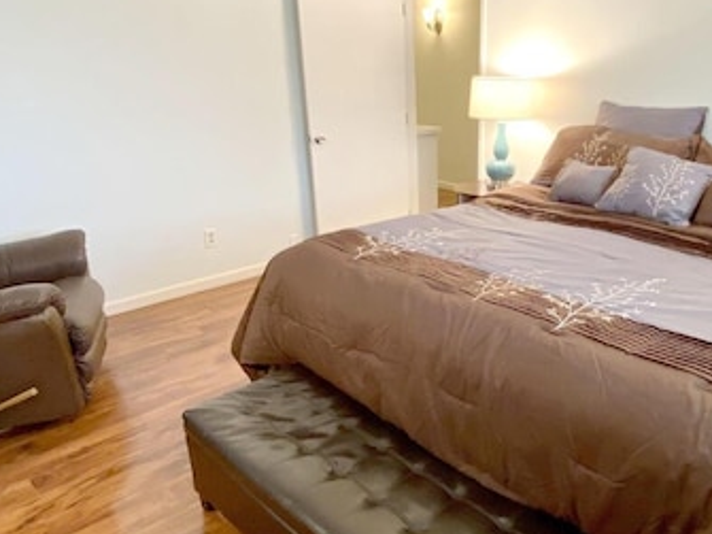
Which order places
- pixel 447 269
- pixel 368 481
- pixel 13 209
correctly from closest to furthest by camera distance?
pixel 368 481, pixel 447 269, pixel 13 209

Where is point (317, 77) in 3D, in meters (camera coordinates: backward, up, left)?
(-3.97, 1.24, 0.20)

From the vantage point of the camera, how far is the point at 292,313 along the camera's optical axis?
206 cm

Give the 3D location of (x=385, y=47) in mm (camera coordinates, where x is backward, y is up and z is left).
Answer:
(-4182, 1544, -256)

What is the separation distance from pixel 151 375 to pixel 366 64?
2.45 meters

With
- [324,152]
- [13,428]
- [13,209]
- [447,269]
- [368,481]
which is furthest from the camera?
[324,152]

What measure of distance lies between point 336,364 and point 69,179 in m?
2.24

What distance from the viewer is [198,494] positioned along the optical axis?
6.64ft

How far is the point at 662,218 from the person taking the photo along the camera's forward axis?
7.26ft

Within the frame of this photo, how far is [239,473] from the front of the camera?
1627 mm

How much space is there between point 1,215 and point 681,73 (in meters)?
3.49

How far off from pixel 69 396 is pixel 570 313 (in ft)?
6.48

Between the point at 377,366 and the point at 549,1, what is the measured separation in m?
2.69

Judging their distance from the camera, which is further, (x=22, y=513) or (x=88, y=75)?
(x=88, y=75)

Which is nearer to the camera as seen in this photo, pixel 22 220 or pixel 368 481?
pixel 368 481

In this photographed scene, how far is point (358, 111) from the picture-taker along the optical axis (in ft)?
13.7

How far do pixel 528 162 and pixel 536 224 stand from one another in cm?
152

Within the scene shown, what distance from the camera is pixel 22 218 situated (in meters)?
3.35

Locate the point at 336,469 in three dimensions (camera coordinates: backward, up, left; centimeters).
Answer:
(-153, -52, 3)

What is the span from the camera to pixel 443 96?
233 inches

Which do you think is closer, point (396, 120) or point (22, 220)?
point (22, 220)

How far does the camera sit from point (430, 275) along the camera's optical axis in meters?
1.81

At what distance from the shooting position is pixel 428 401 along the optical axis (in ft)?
4.97
